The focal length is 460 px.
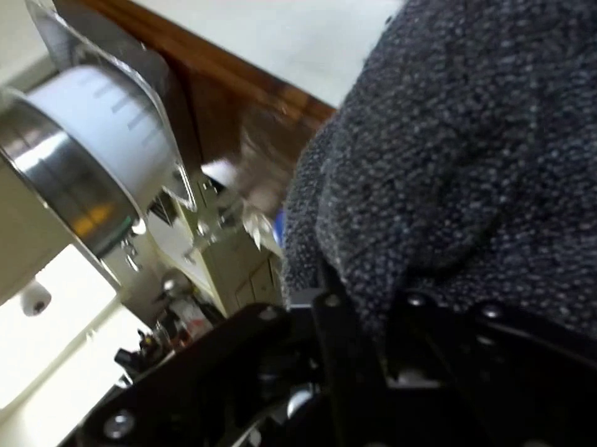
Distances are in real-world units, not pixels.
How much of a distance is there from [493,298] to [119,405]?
0.360 ft

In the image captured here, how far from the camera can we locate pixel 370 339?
10.4cm

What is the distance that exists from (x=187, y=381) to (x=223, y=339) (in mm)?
16

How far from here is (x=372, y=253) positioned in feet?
0.44

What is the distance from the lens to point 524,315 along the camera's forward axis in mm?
122

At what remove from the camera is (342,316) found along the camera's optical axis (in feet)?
0.39

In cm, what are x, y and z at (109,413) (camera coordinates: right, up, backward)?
(-3.6, -3.6, -8.3)

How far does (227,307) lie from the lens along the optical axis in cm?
228.1

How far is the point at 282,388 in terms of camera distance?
0.12 m

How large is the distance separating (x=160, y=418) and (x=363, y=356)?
42 millimetres

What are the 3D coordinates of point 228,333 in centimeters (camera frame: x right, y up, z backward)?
(-1.7, -2.7, -11.0)

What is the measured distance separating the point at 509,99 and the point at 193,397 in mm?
112

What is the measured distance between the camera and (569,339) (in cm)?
11.2

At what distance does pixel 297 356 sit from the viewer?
0.400 feet

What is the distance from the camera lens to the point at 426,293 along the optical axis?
0.443 feet

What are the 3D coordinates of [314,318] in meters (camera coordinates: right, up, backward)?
(0.004, -0.025, -0.120)
